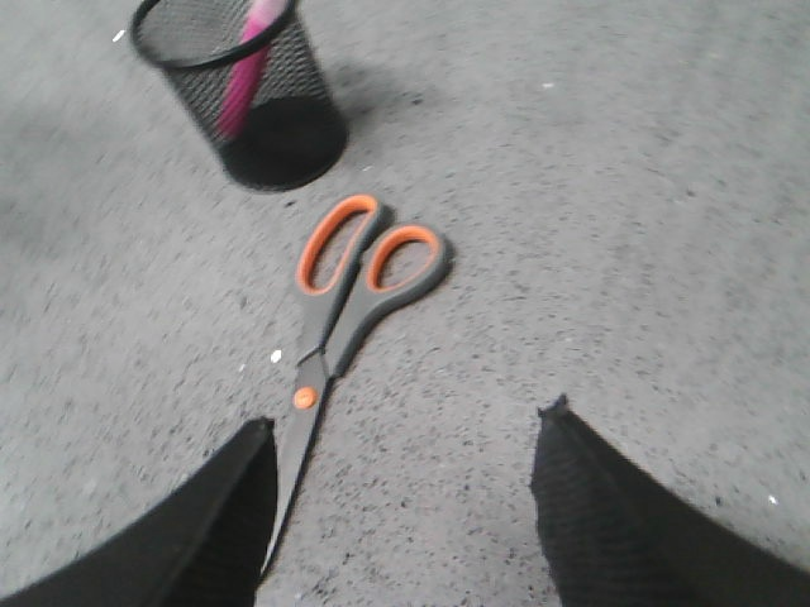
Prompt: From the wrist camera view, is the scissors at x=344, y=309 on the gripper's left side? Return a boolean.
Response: True

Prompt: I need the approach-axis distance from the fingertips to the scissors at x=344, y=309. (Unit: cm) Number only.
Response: 18.5

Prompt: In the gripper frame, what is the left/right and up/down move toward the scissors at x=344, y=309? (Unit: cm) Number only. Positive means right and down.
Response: [-3.0, 4.5]

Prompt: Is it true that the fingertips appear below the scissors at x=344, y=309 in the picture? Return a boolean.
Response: True

